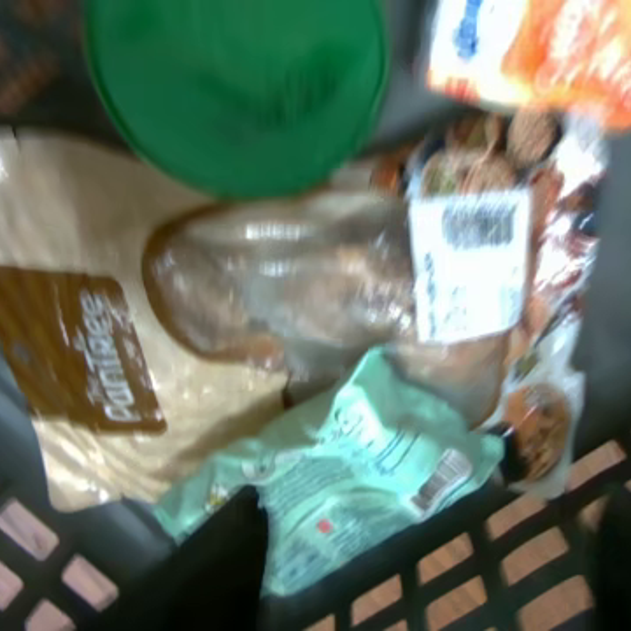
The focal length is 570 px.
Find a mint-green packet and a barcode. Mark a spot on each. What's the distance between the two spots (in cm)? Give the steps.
Mint-green packet: at (370, 456), depth ≈ 20.3 cm
Barcode: at (453, 470), depth ≈ 21.2 cm
Gap in the image plane ≈ 3.1 cm
Depth gap = 21.2 - 20.3 = 0.9 cm
Distance = sqrt(gap in the image plane^2 + depth gap^2) = sqrt(3.1^2 + 0.9^2) = 3.2 cm
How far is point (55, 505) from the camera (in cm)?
23.6
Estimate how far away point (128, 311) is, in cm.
20.1
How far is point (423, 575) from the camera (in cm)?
23.9
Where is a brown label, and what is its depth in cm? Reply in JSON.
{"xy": [58, 312], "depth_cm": 20.3}
